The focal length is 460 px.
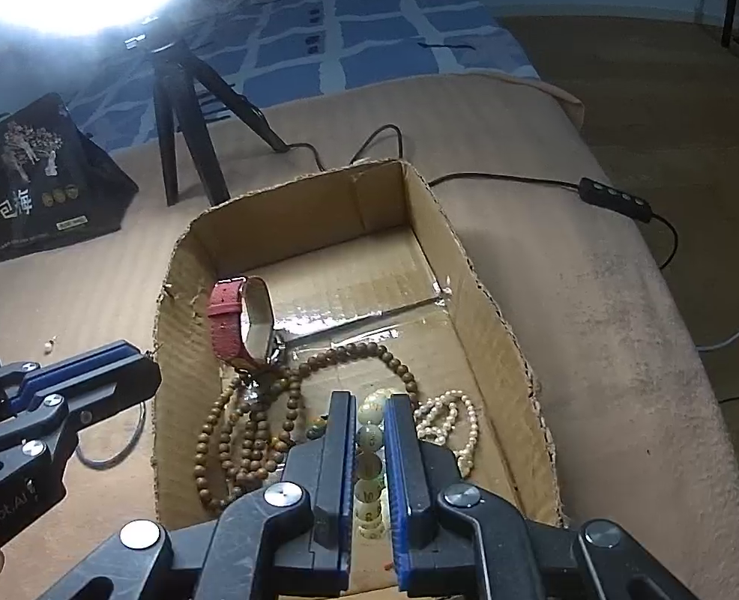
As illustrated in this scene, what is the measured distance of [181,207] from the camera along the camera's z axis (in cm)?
42.3

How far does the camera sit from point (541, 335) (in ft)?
0.902

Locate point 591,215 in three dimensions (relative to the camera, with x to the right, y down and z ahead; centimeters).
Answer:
(17.7, -6.6, 33.1)

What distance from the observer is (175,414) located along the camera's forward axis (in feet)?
0.752

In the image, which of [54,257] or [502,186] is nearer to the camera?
[502,186]

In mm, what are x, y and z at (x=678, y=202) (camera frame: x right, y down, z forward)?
(612, -186, 747)

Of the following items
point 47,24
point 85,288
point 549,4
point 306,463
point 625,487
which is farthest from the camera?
point 549,4

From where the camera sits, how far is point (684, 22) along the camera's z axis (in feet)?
4.144

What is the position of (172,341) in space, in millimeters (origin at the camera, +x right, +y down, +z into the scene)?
(-117, 26, 257)

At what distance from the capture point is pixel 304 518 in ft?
0.251

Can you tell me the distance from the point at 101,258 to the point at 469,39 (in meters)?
0.555

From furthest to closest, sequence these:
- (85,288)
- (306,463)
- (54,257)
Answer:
(54,257) → (85,288) → (306,463)

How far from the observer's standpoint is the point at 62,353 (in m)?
0.334

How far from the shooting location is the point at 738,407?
49.0 centimetres

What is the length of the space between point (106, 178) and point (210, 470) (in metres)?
0.329

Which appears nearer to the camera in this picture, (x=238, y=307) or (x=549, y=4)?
(x=238, y=307)

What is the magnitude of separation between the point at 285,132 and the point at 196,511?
38.6cm

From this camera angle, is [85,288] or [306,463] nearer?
[306,463]

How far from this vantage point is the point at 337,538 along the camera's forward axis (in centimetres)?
7.3

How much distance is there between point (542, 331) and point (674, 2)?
1857 mm

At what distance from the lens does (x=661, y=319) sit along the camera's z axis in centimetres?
26.8

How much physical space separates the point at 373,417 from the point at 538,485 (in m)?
0.108

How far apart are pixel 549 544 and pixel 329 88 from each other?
56.3 centimetres
